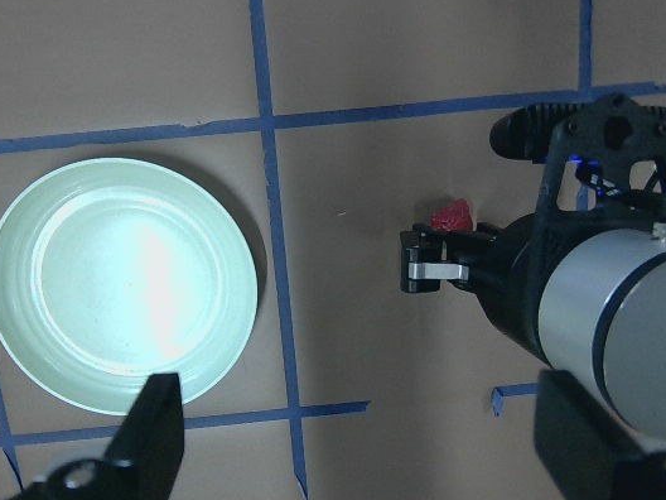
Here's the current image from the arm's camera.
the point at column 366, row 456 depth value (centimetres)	50
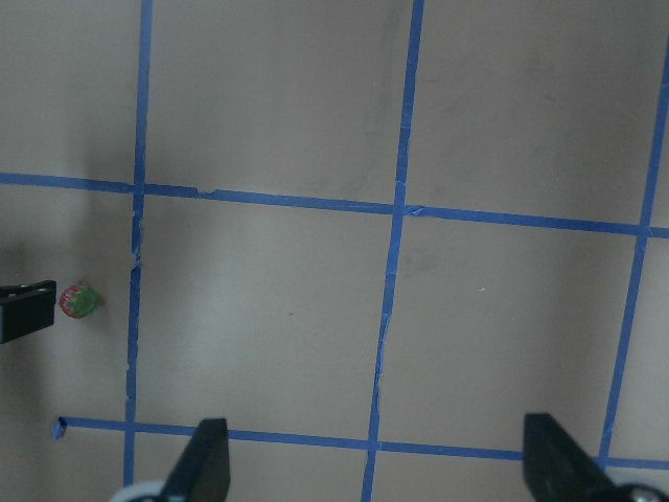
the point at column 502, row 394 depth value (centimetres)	48
